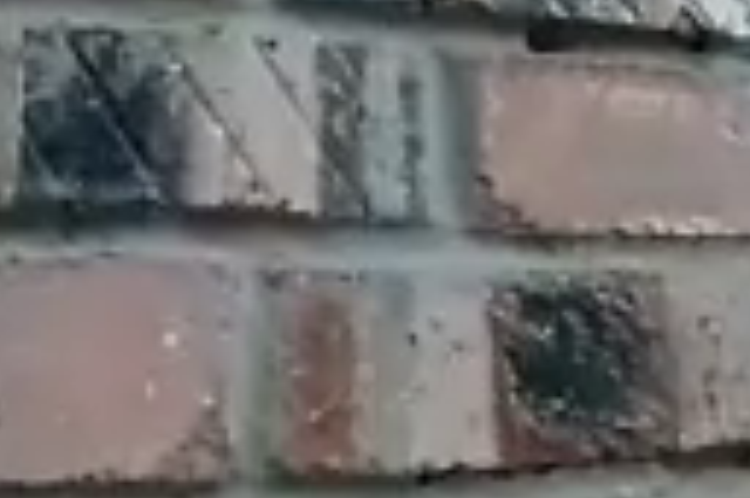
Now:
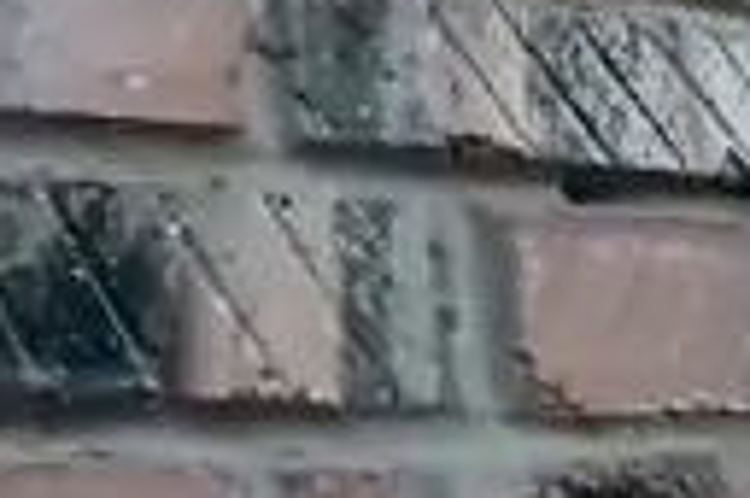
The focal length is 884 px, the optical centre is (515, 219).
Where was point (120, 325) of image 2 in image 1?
[128, 146]
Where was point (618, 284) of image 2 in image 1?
[572, 120]
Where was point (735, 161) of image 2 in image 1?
[688, 16]
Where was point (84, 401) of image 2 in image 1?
[97, 209]
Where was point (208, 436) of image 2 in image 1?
[203, 239]
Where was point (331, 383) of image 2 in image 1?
[310, 197]
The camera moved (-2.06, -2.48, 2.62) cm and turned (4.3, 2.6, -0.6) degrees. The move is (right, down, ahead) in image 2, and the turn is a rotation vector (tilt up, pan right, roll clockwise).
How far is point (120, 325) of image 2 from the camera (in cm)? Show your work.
Match in image 1: (128, 146)
Lens distortion: too large to triangulate
Depth ~ 16.9 cm
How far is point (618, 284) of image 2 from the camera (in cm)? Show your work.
Match in image 1: (572, 120)
Lens distortion: small
With the camera's turn undone = (572, 120) rotated by (-4.3, -2.6, 0.6) degrees = (532, 187)
Disparity in y = 187 - 284 = -97 px
Pixels from centre = 187 - 219 = -32 px
Depth = (focal length * move down - pixels from centre * move ahead) / disparity = (884 * (-2.48) - (-32) * 2.62) / (-97) = (-2192.32 - (-83.84)) / (-97) = -2108.48 / (-97) = 21.7 cm
